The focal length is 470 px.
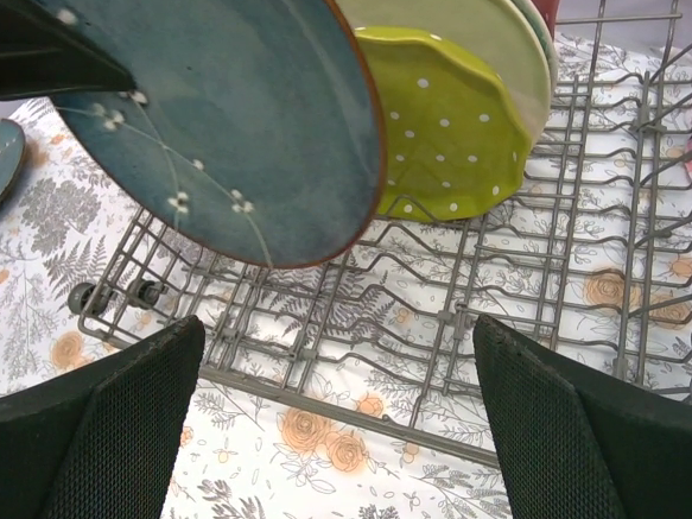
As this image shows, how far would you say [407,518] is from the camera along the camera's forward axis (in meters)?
0.33

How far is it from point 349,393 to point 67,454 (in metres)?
0.32

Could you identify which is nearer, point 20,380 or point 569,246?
point 569,246

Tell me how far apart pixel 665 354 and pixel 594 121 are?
21.9 centimetres

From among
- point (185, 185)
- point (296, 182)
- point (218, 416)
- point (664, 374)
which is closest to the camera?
point (296, 182)

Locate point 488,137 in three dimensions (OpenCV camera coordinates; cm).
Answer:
(10.3, -8.8, 33.7)

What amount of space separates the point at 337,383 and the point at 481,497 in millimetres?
137

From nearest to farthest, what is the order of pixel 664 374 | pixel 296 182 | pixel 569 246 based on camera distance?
pixel 296 182
pixel 664 374
pixel 569 246

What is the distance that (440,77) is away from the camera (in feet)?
0.98

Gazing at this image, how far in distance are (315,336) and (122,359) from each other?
1.029 feet

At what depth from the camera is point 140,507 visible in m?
0.10

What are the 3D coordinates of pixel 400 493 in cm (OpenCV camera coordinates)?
(4.0, 17.1, 33.8)

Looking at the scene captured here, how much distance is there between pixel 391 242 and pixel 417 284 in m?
0.05

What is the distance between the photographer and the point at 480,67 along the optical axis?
28.1cm

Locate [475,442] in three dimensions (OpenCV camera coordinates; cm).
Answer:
(9.5, 13.4, 33.9)

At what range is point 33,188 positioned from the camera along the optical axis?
638 millimetres

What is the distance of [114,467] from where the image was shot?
0.09m

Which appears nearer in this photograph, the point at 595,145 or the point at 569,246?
the point at 569,246

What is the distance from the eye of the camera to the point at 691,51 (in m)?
0.43

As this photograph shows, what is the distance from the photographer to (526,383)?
105 millimetres

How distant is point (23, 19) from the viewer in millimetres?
223

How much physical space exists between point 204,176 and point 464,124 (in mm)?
183
